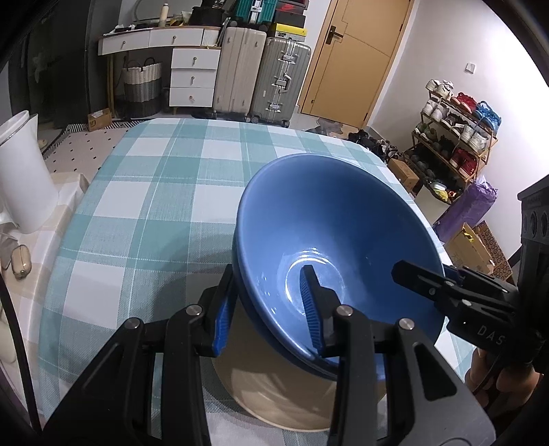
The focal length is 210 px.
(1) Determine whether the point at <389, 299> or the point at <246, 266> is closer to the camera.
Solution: the point at <246, 266>
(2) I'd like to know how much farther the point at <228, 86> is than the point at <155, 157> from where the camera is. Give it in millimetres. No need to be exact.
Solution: 1212 millimeters
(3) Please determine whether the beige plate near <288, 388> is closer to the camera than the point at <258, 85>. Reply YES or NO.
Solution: YES
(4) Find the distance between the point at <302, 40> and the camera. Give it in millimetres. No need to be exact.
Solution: 1461 millimeters
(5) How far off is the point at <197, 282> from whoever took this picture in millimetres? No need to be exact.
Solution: 247 millimeters
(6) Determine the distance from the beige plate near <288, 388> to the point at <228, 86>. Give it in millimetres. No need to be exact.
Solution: 2006 millimeters
